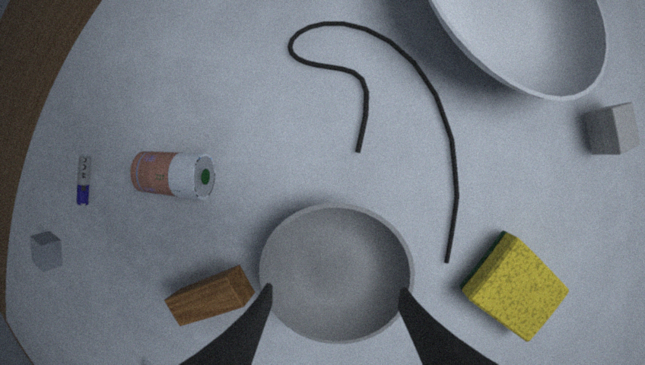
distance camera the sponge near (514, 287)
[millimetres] Approximately 164 mm.
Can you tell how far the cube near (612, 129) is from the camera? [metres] Approximately 0.137 m.
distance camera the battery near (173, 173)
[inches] Approximately 7.0 in.
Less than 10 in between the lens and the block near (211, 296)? Yes.
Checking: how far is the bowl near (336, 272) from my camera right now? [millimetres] Approximately 199 mm.
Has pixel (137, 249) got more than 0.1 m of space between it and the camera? Yes.
